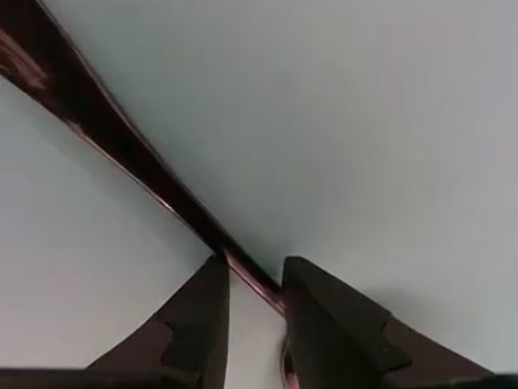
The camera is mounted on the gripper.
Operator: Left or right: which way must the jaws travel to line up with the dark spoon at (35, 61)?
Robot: Confirmed: left.
